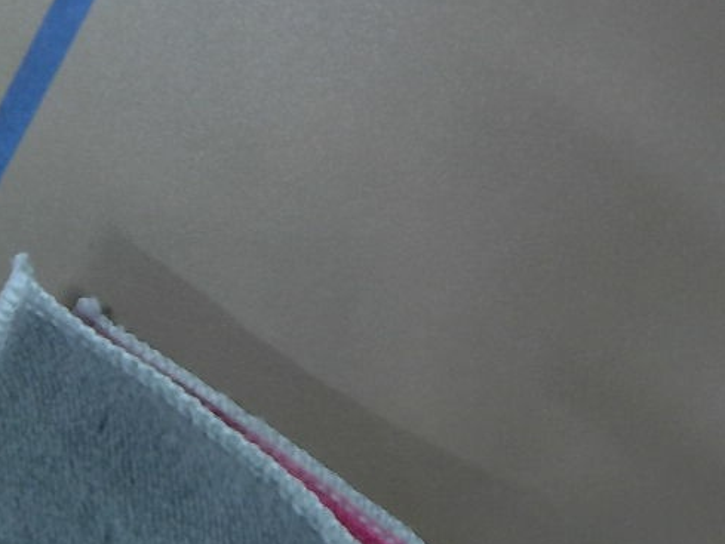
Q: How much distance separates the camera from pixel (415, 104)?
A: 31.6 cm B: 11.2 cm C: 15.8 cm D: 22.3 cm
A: C: 15.8 cm
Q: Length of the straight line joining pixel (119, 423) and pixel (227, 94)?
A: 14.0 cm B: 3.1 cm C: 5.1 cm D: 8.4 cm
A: D: 8.4 cm
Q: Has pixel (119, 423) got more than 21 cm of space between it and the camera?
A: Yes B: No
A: B: No
